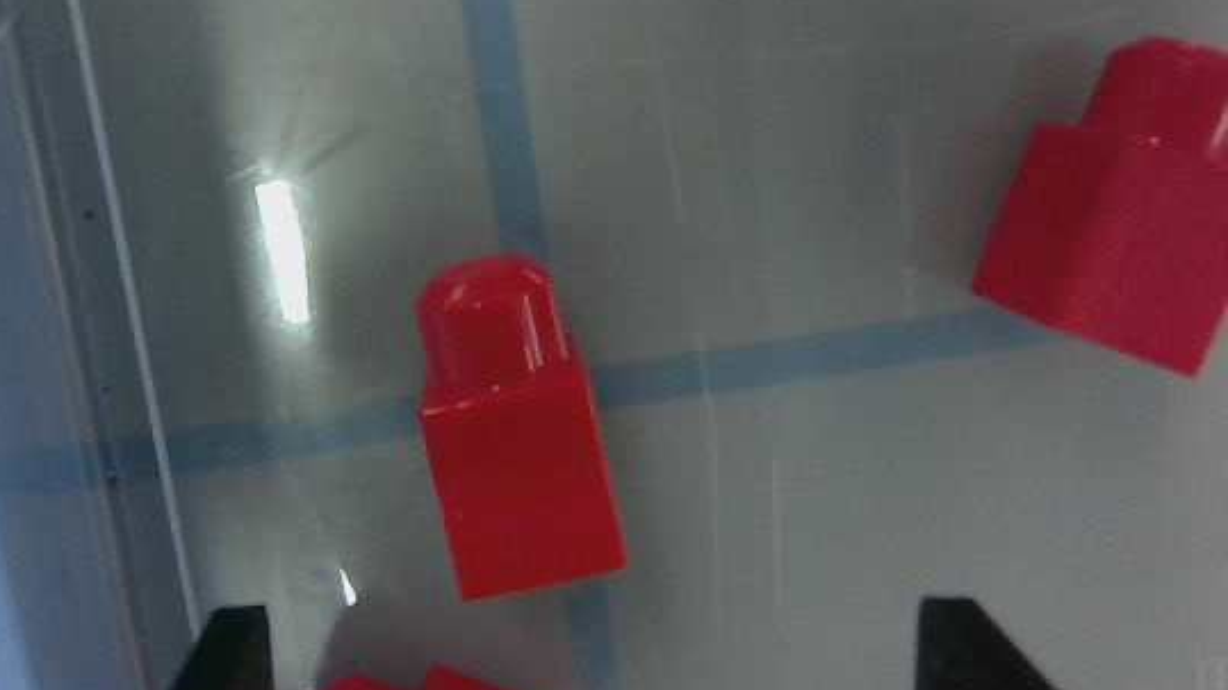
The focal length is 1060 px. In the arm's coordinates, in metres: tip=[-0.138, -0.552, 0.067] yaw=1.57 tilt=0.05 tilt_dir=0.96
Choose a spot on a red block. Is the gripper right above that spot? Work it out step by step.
Red block: pixel (511, 424)
Going straight down, the gripper lands at: (569, 546)
Gap right in the image ≈ -0.010 m
Gap up in the image ≈ 0.022 m
Image right, in the arm's axes = (cos(yaw), sin(yaw)) = (cos(1.57), sin(1.57)) = (0.001, 1.000)
Image up, in the arm's axes = (-sin(yaw), cos(yaw)) = (-1.000, 0.001)
Move = gap right × image right + gap up × image up = -0.010 × (0.001, 1.000) + 0.022 × (-1.000, 0.001) = (-0.022, -0.010) m
Target = tip + move = (-0.138, -0.552) + (-0.022, -0.010) = (-0.160, -0.562) m
Distance to move = √((-0.022)² + (-0.010)²) = 0.024 m
Lined up (within 0.02 m)? 0.024 ≥ 0.02, so no
